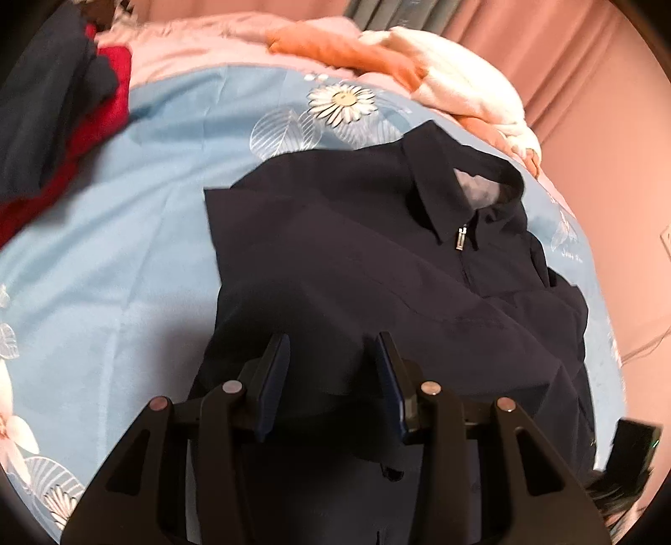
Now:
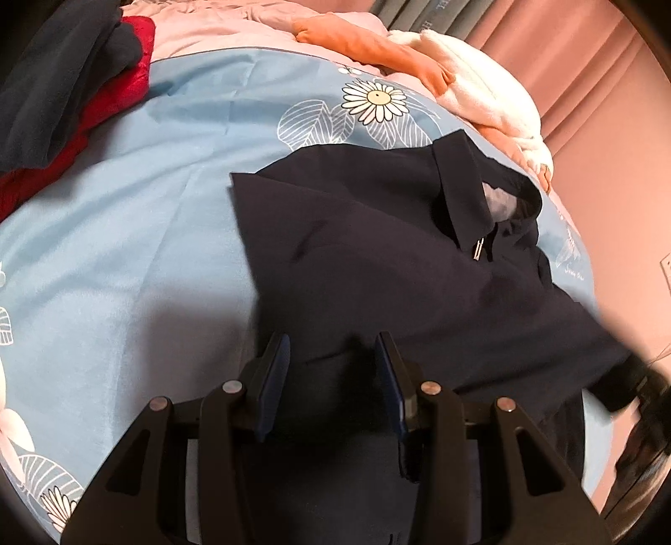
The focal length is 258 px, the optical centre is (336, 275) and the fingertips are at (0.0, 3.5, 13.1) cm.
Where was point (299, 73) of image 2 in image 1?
[266, 85]
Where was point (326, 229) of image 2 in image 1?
[292, 232]
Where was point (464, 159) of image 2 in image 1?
[433, 148]
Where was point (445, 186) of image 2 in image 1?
[417, 179]
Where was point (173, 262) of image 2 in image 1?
[157, 273]
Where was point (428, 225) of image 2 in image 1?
[405, 219]
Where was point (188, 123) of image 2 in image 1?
[167, 143]
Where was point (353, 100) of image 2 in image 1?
[319, 105]
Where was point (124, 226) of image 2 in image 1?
[113, 243]
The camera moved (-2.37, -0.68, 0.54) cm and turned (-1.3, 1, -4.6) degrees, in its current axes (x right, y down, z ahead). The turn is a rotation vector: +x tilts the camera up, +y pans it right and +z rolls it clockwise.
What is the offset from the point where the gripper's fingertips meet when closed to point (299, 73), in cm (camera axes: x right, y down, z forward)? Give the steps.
Match in image 1: (266, 85)
Lens distortion: too large to triangulate
Depth ≈ 21.0 cm
Right of the camera ≈ -3.9 cm
Down from the camera ≈ -21.5 cm
From the fingertips = (right, down, depth) - fingertips = (-3.9, -21.5, 21.0) - (0.0, 3.5, 13.1) = (-3.9, -25.0, 7.9) cm
If I closed now, would that point be between the fingertips? no
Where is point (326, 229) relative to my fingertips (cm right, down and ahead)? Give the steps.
Match in image 1: (292, 232)
Lens distortion: small
Corrected for the turn = (292, 232) rotated by (1.3, -1, 4.6) degrees = (291, 222)
Disparity in x = 291 - 326 = -35 px
Pixels from centre = 291 - 336 = -45 px
Depth = (focal length * move right - pixels from centre * move ahead) / disparity = (258 * (-2.37) - (-45) * 0.54) / (-35) = (-611.46 - (-24.3)) / (-35) = -587.16 / (-35) = 16.8 cm
Right of the camera = (x - centre x) * depth / focal length = (326 - 336) * 16.8 / 258 = -0.7 cm
Down from the camera = (y - centre y) * depth / focal length = (229 - 275) * 16.8 / 258 = -3.0 cm
From the fingertips = (right, down, depth) - fingertips = (-0.7, -3.0, 16.8) - (0.0, 3.5, 13.1) = (-0.7, -6.5, 3.7) cm
If I closed now, would that point be between the fingertips? no
